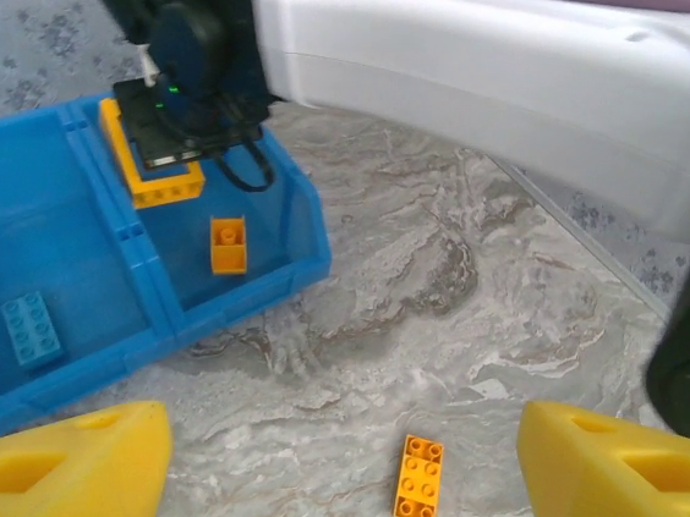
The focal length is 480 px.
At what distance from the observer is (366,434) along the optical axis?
0.414 meters

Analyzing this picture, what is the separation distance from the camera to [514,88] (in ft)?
0.512

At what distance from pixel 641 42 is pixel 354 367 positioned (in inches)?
14.29

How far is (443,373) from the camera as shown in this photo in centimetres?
45.7

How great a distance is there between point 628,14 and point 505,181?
1.659 ft

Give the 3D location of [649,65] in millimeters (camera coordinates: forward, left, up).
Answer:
(128, -82, 52)

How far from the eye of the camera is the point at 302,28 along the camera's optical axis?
18.9 centimetres

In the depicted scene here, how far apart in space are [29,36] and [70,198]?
0.583ft

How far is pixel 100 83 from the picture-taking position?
573mm

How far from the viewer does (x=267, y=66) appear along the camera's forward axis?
210 millimetres

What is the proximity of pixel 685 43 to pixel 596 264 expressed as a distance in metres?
0.488

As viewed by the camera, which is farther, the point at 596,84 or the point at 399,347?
the point at 399,347

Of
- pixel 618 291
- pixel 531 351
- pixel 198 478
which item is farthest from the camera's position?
pixel 618 291

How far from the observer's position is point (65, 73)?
0.540m

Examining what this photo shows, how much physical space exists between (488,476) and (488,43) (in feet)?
1.209

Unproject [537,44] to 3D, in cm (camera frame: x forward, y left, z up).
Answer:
(14.4, -5.8, 6.5)

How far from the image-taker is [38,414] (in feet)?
1.182

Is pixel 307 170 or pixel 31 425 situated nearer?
pixel 31 425

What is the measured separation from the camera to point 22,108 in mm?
541

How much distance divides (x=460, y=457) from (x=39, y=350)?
0.364 meters

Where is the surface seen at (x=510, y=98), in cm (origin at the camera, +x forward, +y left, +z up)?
(15.9, -5.5, 5.3)

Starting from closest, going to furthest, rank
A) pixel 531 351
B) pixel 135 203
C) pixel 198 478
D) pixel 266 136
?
pixel 198 478 → pixel 135 203 → pixel 266 136 → pixel 531 351

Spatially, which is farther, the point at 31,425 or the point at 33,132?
the point at 33,132
